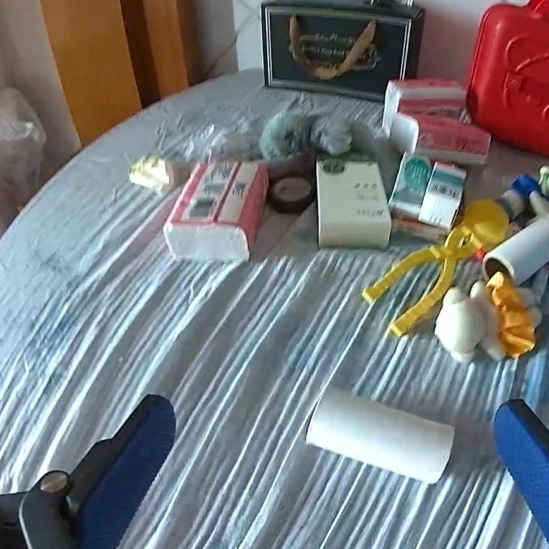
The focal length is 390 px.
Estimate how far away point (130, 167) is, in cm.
52.1
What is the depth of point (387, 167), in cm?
48.1
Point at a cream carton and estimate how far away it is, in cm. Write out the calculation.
Position in the image: (352, 203)
Opposite edges: (316, 201), (386, 201)
Size in the image = 386 − 316 = 70 px
True size ≈ 7.6 cm
Depth = focal length × true size ÷ size in the image = 390 × 7.6 ÷ 70 = 42.3 cm
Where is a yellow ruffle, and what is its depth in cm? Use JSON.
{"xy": [515, 322], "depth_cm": 31.7}
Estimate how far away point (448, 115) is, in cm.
52.0
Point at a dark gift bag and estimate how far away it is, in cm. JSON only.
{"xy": [342, 42], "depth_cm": 58.0}
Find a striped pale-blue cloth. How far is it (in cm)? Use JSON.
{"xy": [219, 342], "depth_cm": 33.8}
